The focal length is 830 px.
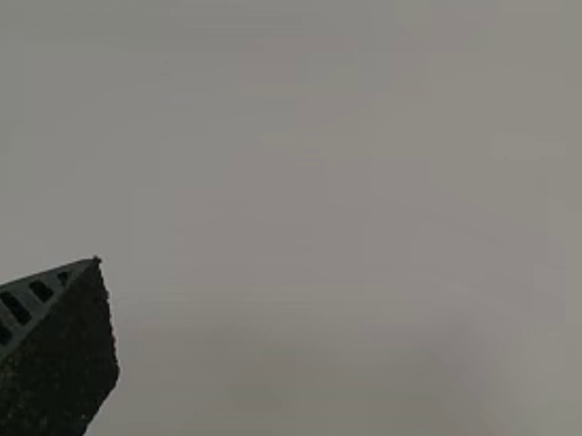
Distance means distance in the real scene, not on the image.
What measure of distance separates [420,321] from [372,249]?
0.044 meters

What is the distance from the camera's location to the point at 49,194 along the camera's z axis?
0.414 meters

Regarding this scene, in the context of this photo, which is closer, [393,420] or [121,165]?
[393,420]

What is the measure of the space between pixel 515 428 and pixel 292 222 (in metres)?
0.141

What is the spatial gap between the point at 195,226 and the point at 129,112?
0.306 feet

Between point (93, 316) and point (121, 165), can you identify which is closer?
point (93, 316)

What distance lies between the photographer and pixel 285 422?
0.309m

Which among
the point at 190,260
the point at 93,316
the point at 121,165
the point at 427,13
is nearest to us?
the point at 93,316

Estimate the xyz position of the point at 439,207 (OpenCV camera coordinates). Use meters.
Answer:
(0.068, -0.005, 0.375)

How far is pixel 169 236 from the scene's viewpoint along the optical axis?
1.259ft

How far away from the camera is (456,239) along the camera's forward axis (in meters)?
0.360

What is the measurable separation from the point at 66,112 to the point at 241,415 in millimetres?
214

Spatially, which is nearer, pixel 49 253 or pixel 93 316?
pixel 93 316

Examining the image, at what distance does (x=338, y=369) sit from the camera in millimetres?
322

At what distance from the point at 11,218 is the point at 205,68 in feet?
0.431

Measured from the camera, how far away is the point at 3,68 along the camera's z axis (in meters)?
0.491

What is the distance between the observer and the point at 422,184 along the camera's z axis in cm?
38.7

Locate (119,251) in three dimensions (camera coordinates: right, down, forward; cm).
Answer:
(-7.4, 1.6, 38.2)

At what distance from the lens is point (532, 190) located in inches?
14.74

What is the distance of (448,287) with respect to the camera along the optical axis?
343 millimetres

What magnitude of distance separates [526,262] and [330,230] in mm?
88

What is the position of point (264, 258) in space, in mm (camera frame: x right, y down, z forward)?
(-11, 18, 368)

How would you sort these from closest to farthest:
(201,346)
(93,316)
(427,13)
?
(93,316) < (201,346) < (427,13)
